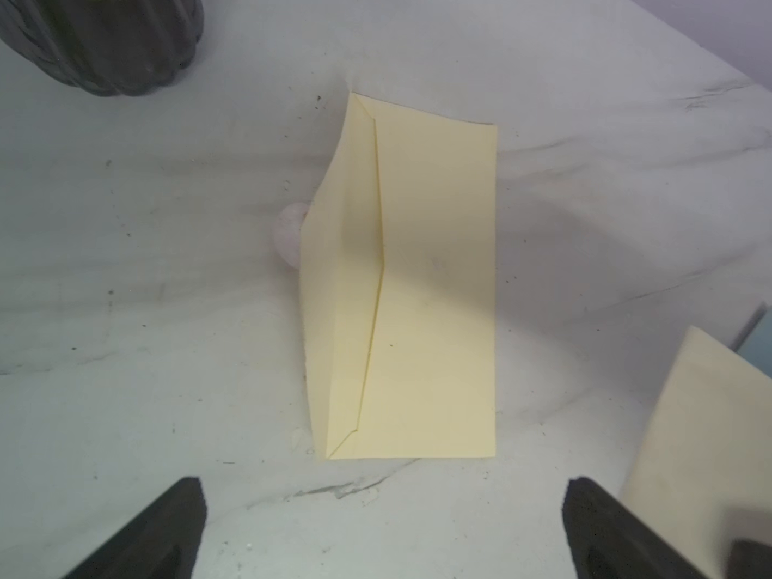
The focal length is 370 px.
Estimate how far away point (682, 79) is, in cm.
34.7
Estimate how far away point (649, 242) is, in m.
0.307
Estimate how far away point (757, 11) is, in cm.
33.9
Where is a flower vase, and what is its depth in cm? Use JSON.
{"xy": [101, 26], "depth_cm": 17.1}
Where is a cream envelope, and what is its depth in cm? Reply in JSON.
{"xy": [434, 286], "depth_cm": 24.9}
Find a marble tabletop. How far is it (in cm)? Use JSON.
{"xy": [73, 309], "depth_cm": 19.4}
